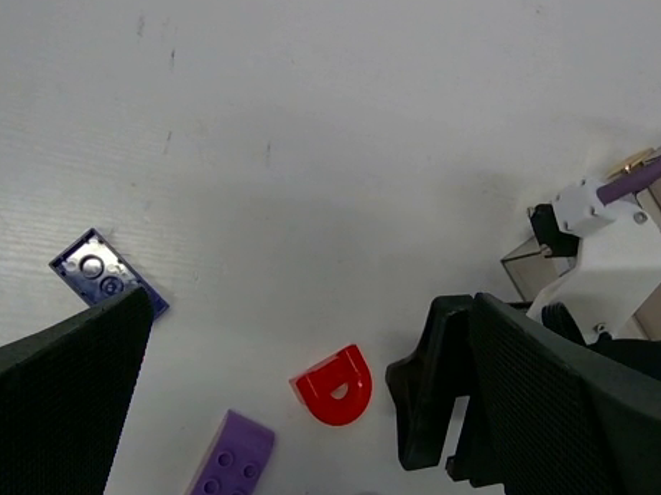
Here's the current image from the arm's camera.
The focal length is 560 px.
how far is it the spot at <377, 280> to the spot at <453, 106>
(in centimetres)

Approx. 14.3 centimetres

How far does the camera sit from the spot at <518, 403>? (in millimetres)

Approx. 113 millimetres

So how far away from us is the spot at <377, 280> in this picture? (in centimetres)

Approx. 37.4 centimetres

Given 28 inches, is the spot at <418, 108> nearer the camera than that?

Yes

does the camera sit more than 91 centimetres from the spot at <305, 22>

No

